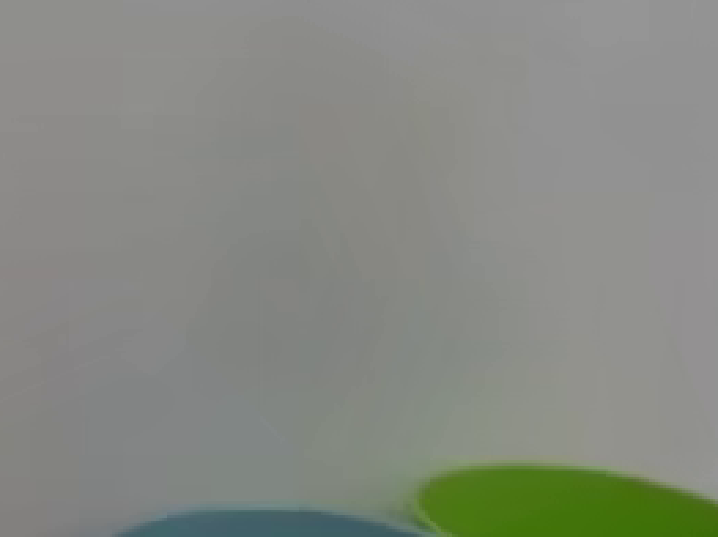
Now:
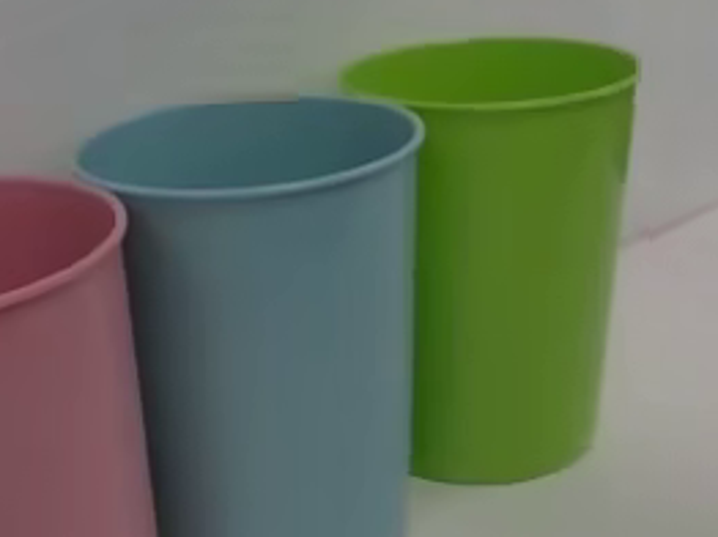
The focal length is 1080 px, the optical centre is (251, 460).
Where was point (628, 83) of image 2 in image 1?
out of view
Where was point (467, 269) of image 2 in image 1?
out of view
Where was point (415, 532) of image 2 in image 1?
out of view
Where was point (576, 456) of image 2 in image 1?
out of view
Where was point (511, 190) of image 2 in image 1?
out of view
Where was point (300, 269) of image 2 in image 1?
out of view
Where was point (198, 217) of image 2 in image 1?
out of view
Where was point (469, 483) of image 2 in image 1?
out of view
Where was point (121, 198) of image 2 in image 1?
out of view
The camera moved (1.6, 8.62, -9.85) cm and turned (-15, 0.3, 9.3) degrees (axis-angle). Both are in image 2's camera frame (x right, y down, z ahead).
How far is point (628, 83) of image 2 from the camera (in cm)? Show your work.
In image 1: out of view, so can't triangulate
Depth by eye ≈ 53.6 cm
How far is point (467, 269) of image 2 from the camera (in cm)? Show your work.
In image 1: out of view, so can't triangulate
Depth by eye ≈ 56.5 cm
